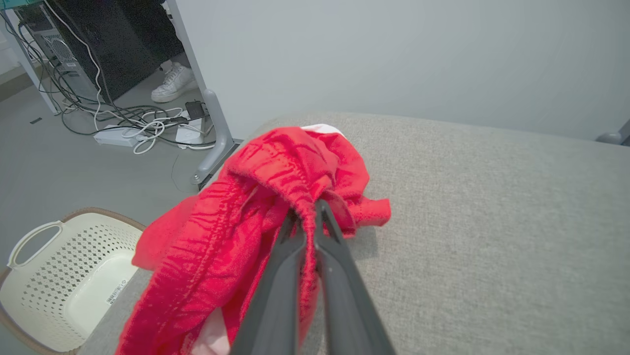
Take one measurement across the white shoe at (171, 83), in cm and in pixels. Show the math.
Real size ≈ 13.0 cm
Edge pixels: (166, 73), (178, 97)
Size in pixels = sqrt((178 - 166)^2 + (97 - 73)^2) = 27 px
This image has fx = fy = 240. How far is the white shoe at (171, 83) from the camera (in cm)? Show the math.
Distance = focal length * real size / size in pixels = 240 * 13.0 / 27 = 115.6 cm
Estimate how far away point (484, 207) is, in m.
0.192
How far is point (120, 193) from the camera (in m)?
0.796
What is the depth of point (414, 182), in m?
0.218
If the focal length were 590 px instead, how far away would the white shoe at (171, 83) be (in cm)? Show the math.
Distance = focal length * real size / size in pixels = 590 * 13.0 / 27 = 284.1 cm
